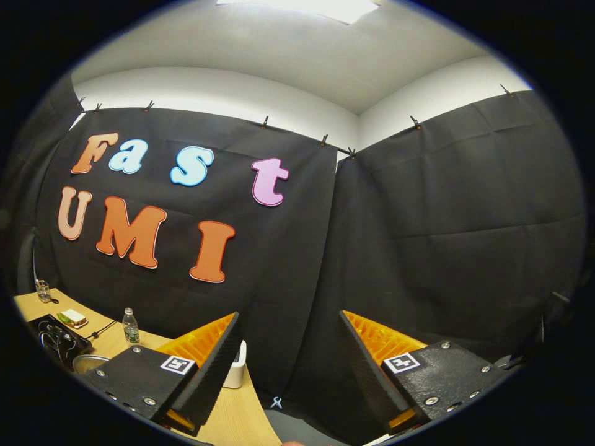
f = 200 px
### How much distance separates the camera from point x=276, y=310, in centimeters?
roughly 80.0 centimeters

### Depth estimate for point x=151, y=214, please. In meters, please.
roughly 0.602 meters

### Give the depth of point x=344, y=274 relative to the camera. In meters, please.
roughly 0.789 meters

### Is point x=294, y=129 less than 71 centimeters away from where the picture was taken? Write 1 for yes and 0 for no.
0

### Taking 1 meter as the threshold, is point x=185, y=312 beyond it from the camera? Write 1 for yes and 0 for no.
0

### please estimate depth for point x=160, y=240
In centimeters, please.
roughly 62.2 centimeters

